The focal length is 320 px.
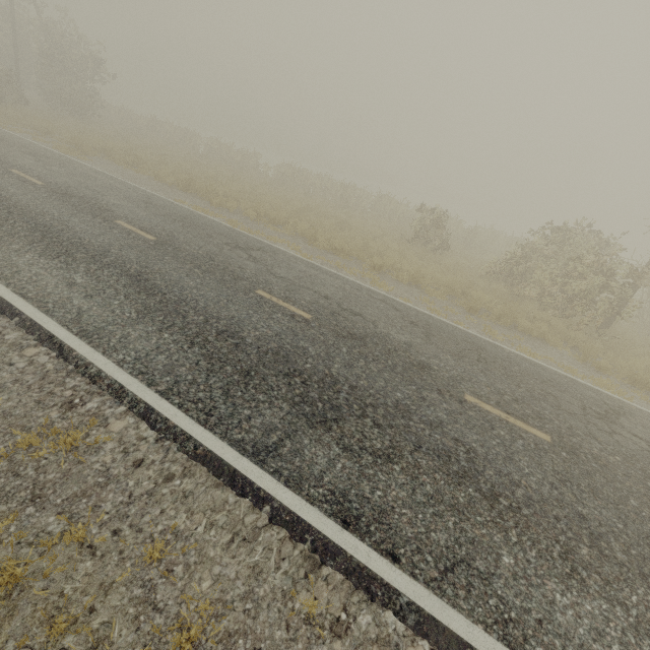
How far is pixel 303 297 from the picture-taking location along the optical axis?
8.02 meters

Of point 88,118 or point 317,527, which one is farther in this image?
point 88,118

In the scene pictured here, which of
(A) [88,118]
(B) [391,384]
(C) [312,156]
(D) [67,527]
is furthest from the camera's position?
(C) [312,156]

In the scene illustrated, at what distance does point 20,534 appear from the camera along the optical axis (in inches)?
114

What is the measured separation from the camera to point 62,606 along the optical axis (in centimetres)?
259

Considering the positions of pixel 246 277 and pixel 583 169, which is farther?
pixel 583 169

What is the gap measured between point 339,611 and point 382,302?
7221 millimetres

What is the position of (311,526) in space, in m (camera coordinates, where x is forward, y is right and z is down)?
(3.48, -0.15, 2.16)

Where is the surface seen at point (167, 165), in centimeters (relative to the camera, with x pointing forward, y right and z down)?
(1825, -887, -898)

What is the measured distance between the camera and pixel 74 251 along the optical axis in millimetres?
7094

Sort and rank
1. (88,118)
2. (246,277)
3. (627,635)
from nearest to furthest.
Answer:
(627,635)
(246,277)
(88,118)

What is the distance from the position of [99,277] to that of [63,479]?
4.37 meters

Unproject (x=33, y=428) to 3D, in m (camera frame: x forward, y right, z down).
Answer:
(3.76, -3.38, 1.19)

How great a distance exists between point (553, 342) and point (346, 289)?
692cm

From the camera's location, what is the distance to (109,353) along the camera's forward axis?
4.84 meters

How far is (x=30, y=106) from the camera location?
2503 cm

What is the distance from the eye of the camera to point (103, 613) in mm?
2611

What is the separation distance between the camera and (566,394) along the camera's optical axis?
7.29m

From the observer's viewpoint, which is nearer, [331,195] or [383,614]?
[383,614]

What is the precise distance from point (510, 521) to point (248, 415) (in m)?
3.60

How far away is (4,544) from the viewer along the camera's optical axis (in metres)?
2.80
